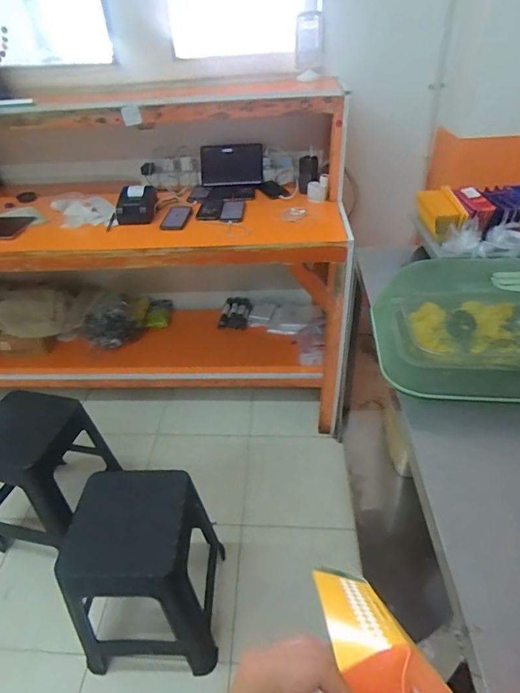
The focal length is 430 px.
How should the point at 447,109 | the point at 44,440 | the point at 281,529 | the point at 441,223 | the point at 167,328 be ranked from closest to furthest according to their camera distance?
the point at 441,223 → the point at 44,440 → the point at 281,529 → the point at 447,109 → the point at 167,328

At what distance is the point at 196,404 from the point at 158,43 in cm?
145.6

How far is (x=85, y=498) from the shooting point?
1.034 m

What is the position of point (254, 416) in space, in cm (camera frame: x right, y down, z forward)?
(-2.5, 30.5, 186.0)

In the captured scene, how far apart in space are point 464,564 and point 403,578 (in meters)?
0.645

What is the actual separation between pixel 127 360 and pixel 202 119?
103.1 cm

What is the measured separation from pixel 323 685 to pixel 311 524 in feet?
3.939

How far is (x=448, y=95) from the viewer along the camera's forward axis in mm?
1565

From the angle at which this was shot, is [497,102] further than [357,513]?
Yes

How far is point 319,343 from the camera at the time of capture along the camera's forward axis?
1674 millimetres

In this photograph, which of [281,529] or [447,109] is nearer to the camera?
[281,529]

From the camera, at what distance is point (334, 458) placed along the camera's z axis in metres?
1.554

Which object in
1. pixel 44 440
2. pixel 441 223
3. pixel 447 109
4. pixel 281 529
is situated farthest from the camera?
pixel 447 109

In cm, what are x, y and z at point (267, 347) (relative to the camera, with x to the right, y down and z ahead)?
(3.6, 0.6, 203.0)

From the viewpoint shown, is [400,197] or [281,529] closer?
[281,529]

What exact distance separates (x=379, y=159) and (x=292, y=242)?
2.330 ft

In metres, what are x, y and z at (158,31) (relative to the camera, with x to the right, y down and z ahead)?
(-0.382, -1.185, 1.579)

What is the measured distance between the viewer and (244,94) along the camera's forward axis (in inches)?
61.13

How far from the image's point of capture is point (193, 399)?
1.897m

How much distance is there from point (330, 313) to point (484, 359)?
0.614 m

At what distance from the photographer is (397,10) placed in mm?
1511

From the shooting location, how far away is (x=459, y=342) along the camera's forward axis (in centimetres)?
88.1

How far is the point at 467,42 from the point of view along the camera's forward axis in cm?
146.8
